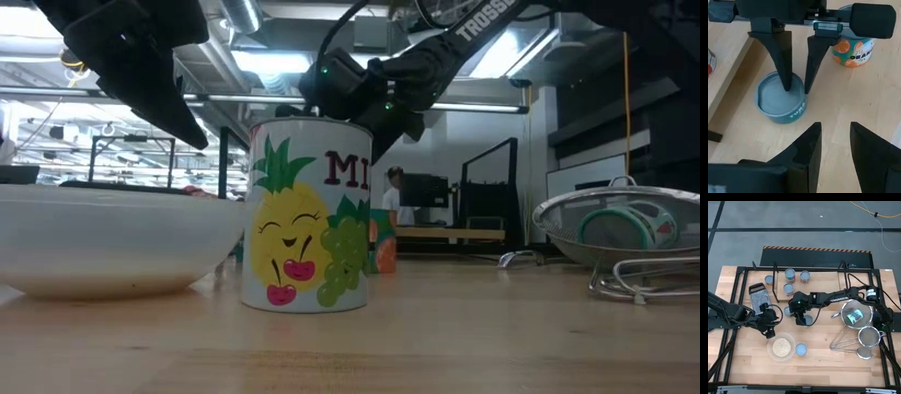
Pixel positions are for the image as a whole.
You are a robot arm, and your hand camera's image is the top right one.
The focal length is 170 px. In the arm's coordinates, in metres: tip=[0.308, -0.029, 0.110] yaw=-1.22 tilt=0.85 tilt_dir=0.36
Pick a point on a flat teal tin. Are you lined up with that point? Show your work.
Flat teal tin: pixel (780, 100)
Going straight down, the gripper lands at: (829, 159)
Offset right in the picture ≈ -0.061 m
Offset up in the picture ≈ 0.067 m
Picture right, in the arm's axes = (cos(yaw), sin(yaw)) = (cos(-1.22), sin(-1.22)) = (0.344, -0.939)
Picture up, in the arm's axes = (-sin(yaw), cos(yaw)) = (0.939, 0.344)
Move = offset right × picture right + offset up × picture up = -0.061 × (0.344, -0.939) + 0.067 × (0.939, 0.344) = (0.042, 0.080) m
Target = tip + move = (0.308, -0.029) + (0.042, 0.080) = (0.350, 0.051) m
Distance to move = √(0.042² + 0.080²) = 0.090 m
Lined up (within 0.02 m)? 0.090 ≥ 0.02, so no
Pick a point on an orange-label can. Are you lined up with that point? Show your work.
Orange-label can: pixel (852, 51)
Going straight down, the gripper lands at: (829, 159)
Offset right in the picture ≈ 0.033 m
Offset up in the picture ≈ 0.130 m
Picture right, in the arm's axes = (cos(yaw), sin(yaw)) = (cos(-1.22), sin(-1.22)) = (0.344, -0.939)
Picture up, in the arm's axes = (-sin(yaw), cos(yaw)) = (0.939, 0.344)
Move = offset right × picture right + offset up × picture up = 0.033 × (0.344, -0.939) + 0.130 × (0.939, 0.344) = (0.133, 0.014) m
Target = tip + move = (0.308, -0.029) + (0.133, 0.014) = (0.441, -0.015) m
Distance to move = √(0.133² + 0.014²) = 0.134 m
Lined up (within 0.02 m)? 0.134 ≥ 0.02, so no
